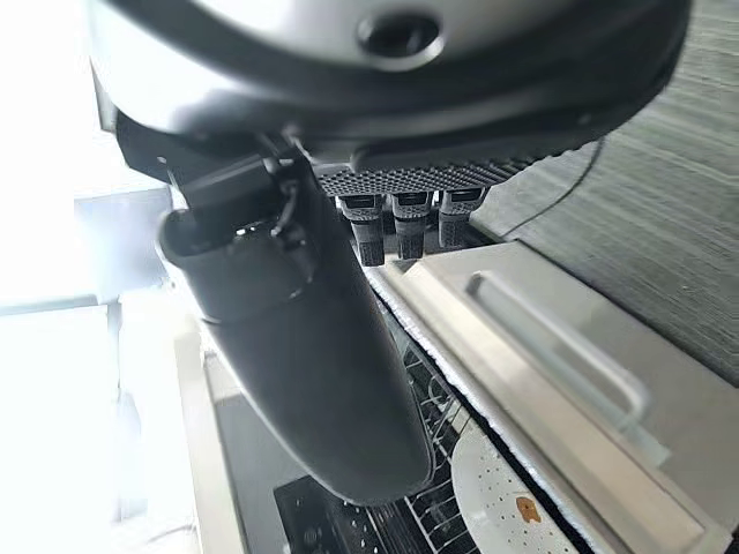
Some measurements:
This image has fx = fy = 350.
Q: Can you tell me whether the point at (x=717, y=172) or the point at (x=356, y=352) is closer to the camera?
A: the point at (x=356, y=352)
Q: Can you tell me whether the point at (x=312, y=371) or the point at (x=599, y=269) is closer to the camera?
A: the point at (x=312, y=371)
Q: Can you tell me whether the point at (x=329, y=201) or the point at (x=453, y=537) is closer to the camera?
A: the point at (x=329, y=201)
Q: How much distance lies between the point at (x=453, y=537) and the point at (x=717, y=172), point to point?
A: 63 centimetres
Q: Depth of the point at (x=275, y=341) from the viewer?
A: 7 centimetres
